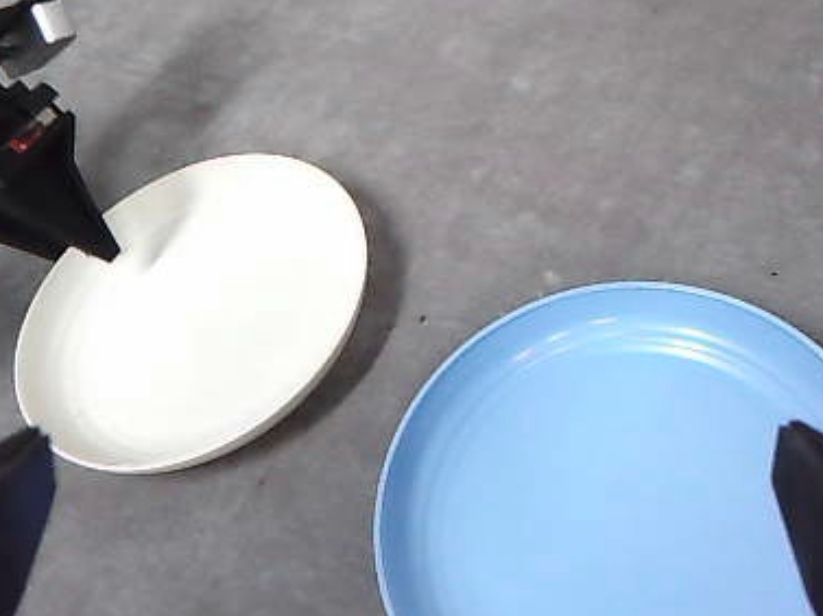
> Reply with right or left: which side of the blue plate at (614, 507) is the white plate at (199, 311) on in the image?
left
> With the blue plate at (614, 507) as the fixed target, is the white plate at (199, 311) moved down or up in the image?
down
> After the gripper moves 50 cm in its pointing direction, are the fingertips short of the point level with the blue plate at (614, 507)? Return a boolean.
false
